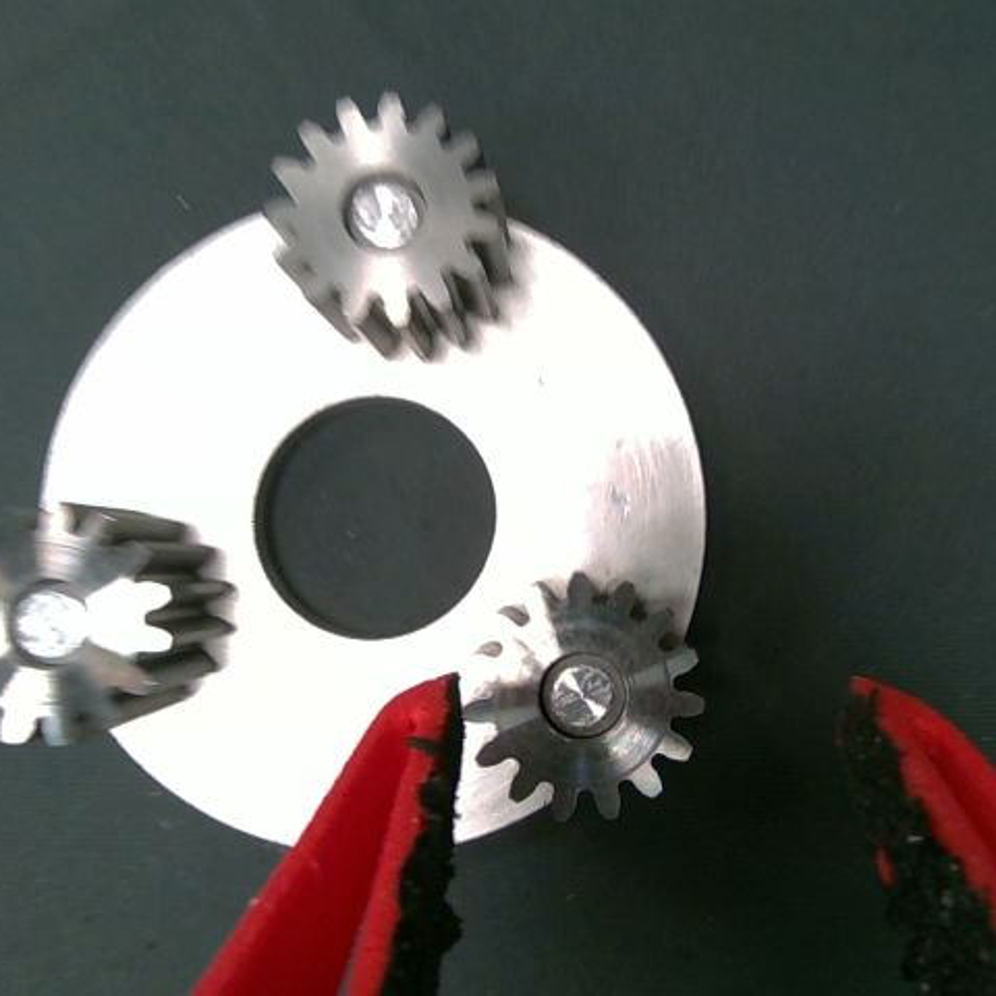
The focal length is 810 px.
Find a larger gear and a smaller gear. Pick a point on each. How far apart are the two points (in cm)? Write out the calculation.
Larger gear: pixel (389, 223), depth ≈ 14.1 cm
Smaller gear: pixel (582, 704), depth ≈ 13.6 cm
Gap in the image plane ≈ 8.9 cm
Depth gap = 14.1 - 13.6 = 0.5 cm
Distance = √(gap in the image plane² + depth gap²) = √(8.9² + 0.5²) = 8.9 cm
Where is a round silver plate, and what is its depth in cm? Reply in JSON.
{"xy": [218, 362], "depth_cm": 16.3}
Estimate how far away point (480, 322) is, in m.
0.17
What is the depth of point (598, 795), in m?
0.14
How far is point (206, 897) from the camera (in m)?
0.16
